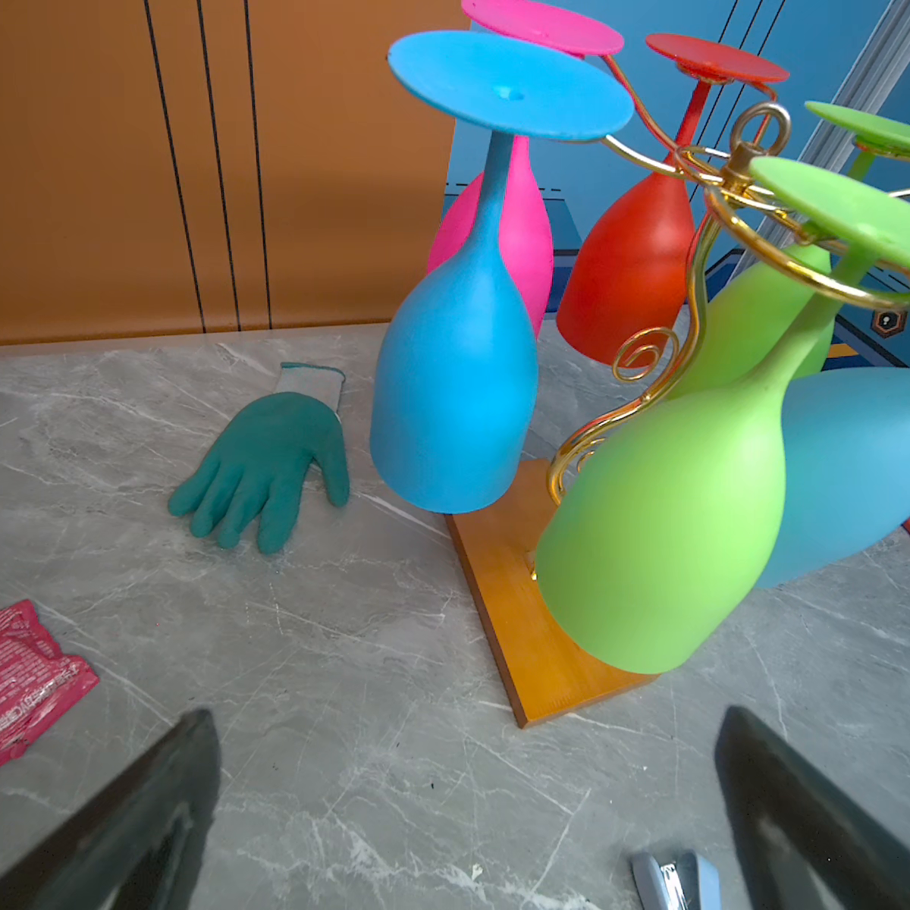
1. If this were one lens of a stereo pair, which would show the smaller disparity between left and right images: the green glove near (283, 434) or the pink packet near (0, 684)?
The green glove
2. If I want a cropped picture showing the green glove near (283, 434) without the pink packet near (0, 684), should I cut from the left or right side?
Left
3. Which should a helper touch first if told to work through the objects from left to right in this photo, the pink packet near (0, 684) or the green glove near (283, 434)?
The pink packet
